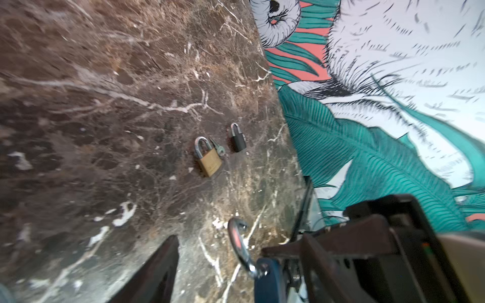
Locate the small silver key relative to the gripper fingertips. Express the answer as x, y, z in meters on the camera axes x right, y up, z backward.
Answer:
(-0.027, 0.045, -0.181)
